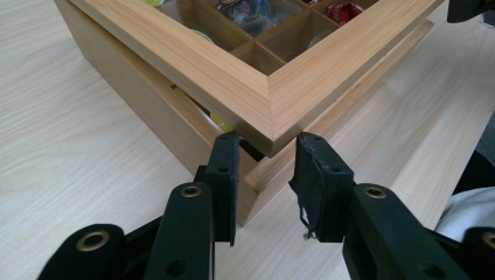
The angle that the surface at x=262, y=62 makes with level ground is 82 degrees.
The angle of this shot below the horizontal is 58 degrees.
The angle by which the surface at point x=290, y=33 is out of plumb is 4 degrees.
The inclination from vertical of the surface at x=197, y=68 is 79 degrees.
